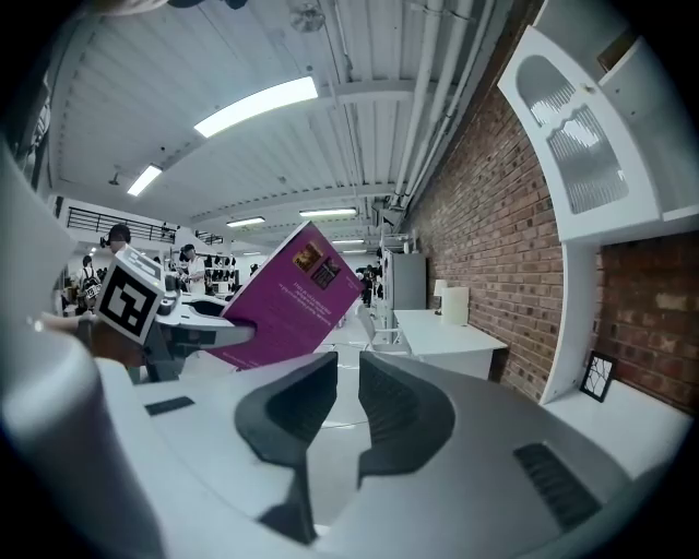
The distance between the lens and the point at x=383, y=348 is 142 centimetres.
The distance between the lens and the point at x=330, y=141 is 182 centimetres.
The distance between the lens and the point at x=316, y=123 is 150 centimetres.
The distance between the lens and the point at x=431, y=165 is 176 centimetres.
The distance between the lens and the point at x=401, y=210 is 308 centimetres.
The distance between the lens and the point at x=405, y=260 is 236 centimetres.
